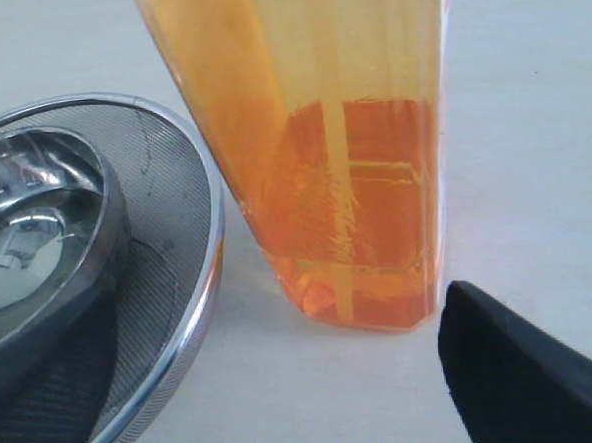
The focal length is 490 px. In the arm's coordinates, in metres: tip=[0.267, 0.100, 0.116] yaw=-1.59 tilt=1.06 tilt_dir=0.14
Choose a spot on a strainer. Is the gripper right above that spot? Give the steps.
Strainer: pixel (158, 156)
Going straight down, the gripper lands at: (351, 439)
Offset right in the picture ≈ -0.086 m
Offset up in the picture ≈ 0.132 m
Picture right, in the arm's axes = (cos(yaw), sin(yaw)) = (cos(-1.59), sin(-1.59)) = (-0.019, -1.000)
Picture up, in the arm's axes = (-sin(yaw), cos(yaw)) = (1.000, -0.019)
Move = offset right × picture right + offset up × picture up = -0.086 × (-0.019, -1.000) + 0.132 × (1.000, -0.019) = (0.134, 0.083) m
Target = tip + move = (0.267, 0.100) + (0.134, 0.083) = (0.401, 0.183) m
Length of the move = √(0.134² + 0.083²) = 0.158 m
Lined up (within 0.02 m)? 0.158 ≥ 0.02, so no
